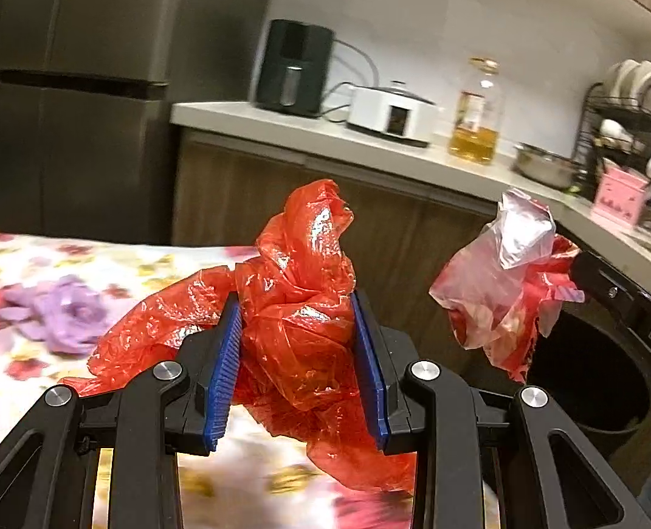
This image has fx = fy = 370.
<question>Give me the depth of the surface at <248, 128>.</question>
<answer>Estimated at 80.1 centimetres.</answer>
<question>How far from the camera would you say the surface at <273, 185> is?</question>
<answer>The camera is 86.5 centimetres from the surface at <273, 185>.</answer>
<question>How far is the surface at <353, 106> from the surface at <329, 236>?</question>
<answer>103.2 centimetres</answer>
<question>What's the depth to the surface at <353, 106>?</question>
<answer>104.4 centimetres, roughly.</answer>
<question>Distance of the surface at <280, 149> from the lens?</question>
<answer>Its depth is about 82.8 centimetres.</answer>
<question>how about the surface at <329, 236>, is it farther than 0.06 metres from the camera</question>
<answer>yep</answer>
